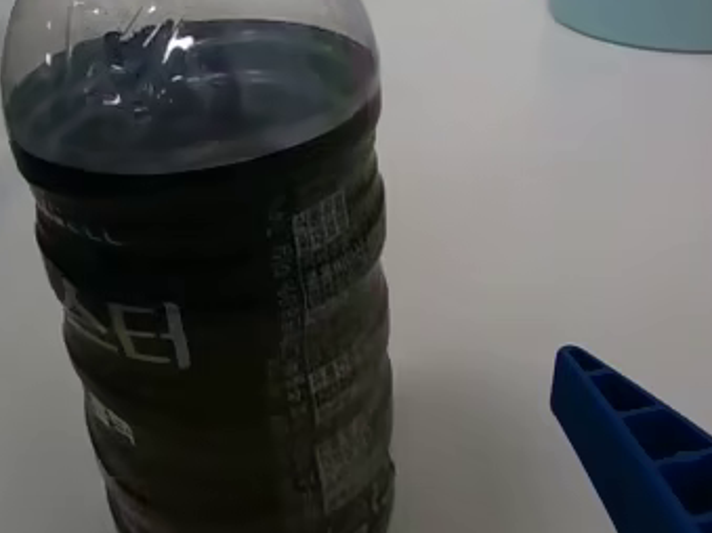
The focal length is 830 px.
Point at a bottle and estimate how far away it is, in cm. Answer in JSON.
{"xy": [194, 114], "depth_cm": 12.4}
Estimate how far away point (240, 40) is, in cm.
12.7
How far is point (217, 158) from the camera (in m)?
0.124
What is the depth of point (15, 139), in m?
0.137
